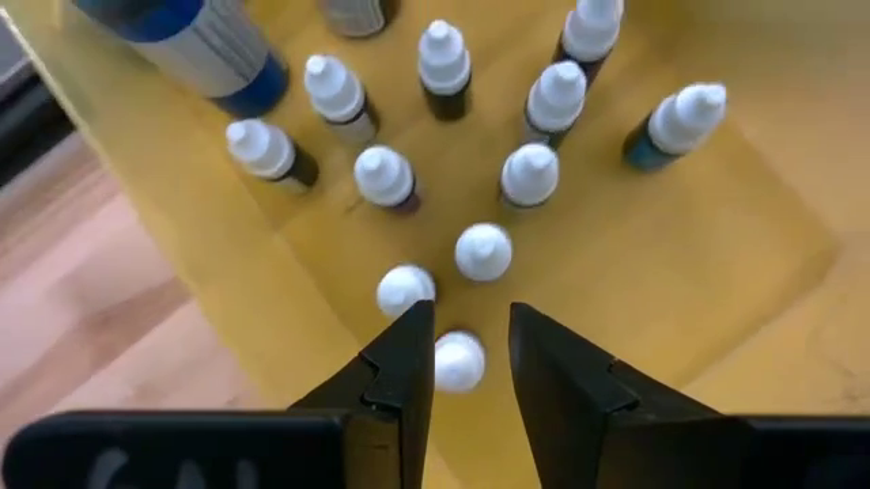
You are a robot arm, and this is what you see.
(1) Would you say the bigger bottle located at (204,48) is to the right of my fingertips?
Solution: no
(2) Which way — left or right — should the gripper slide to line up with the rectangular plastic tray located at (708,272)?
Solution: right
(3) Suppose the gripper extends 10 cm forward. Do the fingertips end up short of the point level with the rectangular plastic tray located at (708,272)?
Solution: no
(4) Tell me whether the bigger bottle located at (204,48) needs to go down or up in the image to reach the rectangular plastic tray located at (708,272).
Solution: down
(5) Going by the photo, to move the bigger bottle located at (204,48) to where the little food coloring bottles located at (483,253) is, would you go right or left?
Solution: right
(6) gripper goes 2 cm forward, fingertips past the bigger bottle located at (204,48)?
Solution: no
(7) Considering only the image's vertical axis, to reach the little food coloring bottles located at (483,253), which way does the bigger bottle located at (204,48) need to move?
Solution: down
